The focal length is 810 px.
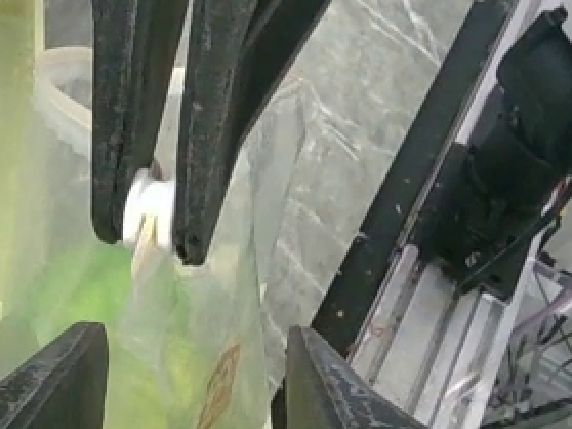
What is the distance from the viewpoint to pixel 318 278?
0.527 m

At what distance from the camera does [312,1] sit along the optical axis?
0.584ft

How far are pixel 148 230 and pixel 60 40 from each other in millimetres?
471

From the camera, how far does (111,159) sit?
0.467ft

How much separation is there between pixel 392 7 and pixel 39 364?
62.9 centimetres

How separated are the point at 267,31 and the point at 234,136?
25 mm

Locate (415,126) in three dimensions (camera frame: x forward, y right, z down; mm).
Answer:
(635, 99, -68)

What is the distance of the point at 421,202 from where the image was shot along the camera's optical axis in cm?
59.5

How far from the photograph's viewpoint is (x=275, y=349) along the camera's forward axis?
488mm

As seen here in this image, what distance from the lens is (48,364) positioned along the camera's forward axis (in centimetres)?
12.2

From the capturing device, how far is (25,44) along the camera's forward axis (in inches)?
22.08

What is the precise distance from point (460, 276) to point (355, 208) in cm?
8.5

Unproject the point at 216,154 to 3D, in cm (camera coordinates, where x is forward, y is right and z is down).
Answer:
(14.1, -1.2, -1.0)

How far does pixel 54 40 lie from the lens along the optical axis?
574mm

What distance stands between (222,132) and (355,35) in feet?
1.803

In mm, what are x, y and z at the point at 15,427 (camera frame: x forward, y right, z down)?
(94, -33, 26)

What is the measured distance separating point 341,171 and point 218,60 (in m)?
0.452

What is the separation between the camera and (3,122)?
0.521m
